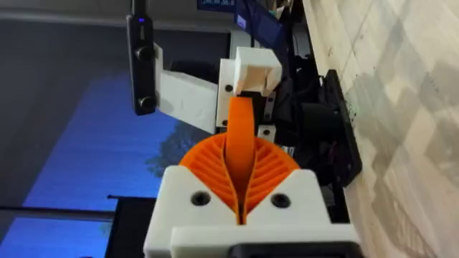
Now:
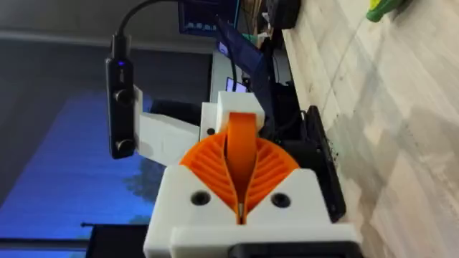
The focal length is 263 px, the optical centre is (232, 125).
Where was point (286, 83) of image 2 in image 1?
[305, 56]
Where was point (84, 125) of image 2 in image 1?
[108, 104]
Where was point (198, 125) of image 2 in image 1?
[216, 83]
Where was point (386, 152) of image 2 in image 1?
[406, 105]
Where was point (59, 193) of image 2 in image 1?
[87, 168]
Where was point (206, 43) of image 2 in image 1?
[224, 21]
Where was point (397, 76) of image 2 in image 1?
[421, 24]
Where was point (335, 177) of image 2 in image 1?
[352, 137]
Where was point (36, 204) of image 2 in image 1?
[67, 178]
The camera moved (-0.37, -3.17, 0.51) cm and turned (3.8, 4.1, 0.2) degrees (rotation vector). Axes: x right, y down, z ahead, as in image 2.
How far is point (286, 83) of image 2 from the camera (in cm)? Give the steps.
Match in image 1: (305, 56)
Lens distortion: small
Without the rotation = (305, 56) rotated by (-3.8, -4.1, -0.2) degrees = (284, 75)
Parallax in y = 75 − 83 = -8 px, too small to triangulate
Estimated depth ≈ 102.8 cm
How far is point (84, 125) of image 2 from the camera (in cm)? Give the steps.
Match in image 1: (108, 104)
Lens distortion: small
Without the rotation = (108, 104) rotated by (-3.8, -4.1, -0.2) degrees = (85, 122)
Parallax in y = 122 − 125 = -3 px, too small to triangulate
Estimated depth ≈ 218.7 cm
